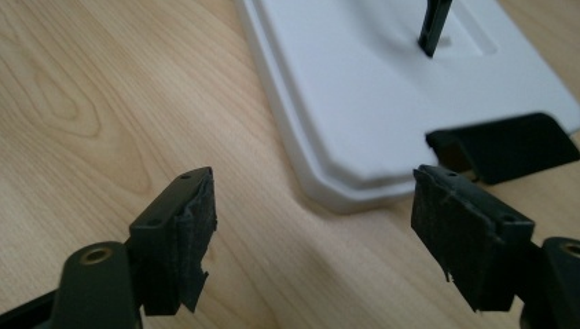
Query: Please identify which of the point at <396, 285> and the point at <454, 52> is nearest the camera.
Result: The point at <396, 285>.
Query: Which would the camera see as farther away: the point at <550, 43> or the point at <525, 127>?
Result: The point at <550, 43>.
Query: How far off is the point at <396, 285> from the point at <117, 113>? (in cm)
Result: About 15.3 cm.
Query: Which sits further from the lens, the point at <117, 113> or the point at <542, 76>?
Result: The point at <542, 76>.
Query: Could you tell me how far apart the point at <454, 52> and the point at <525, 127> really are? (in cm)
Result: About 6.2 cm.
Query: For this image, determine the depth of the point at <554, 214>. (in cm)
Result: About 17.7 cm.
